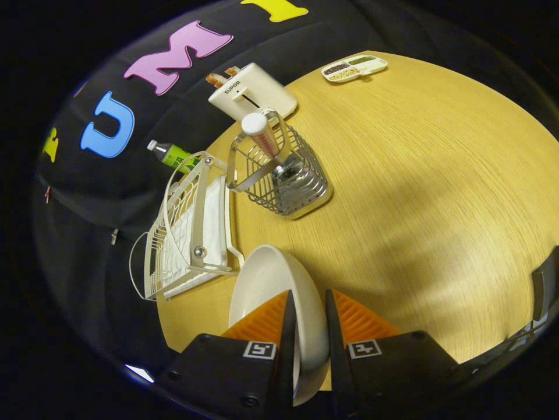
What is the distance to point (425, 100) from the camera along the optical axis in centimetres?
16.4

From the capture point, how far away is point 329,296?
0.117 metres

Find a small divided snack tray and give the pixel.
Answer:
[354,68]

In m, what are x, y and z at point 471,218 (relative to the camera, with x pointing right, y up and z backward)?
(0.156, -0.006, -0.097)

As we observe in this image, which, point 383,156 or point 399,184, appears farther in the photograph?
point 383,156

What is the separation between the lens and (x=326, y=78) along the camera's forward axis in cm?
32.0

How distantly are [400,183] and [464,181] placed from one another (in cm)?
6.7

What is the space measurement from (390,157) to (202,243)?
0.251m

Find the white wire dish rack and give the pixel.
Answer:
(184, 227)

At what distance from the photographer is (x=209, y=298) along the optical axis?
298 mm

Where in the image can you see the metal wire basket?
[284,174]

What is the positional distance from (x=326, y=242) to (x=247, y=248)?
0.130 m

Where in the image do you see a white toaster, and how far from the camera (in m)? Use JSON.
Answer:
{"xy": [251, 92], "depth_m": 0.281}

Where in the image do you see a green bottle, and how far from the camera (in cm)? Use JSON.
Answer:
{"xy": [170, 154], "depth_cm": 42.2}

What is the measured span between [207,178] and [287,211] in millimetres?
185

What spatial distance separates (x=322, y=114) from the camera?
28.7cm

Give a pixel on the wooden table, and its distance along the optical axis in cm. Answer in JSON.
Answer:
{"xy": [430, 174], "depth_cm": 13.7}

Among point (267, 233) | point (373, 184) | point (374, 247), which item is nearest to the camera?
point (374, 247)

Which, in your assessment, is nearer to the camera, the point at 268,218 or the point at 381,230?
the point at 381,230

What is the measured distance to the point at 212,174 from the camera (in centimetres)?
47.0

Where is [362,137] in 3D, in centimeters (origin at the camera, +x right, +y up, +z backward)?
(10.1, 10.7, -21.0)

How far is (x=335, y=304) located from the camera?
0.104 m

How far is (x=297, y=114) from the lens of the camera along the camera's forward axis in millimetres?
337
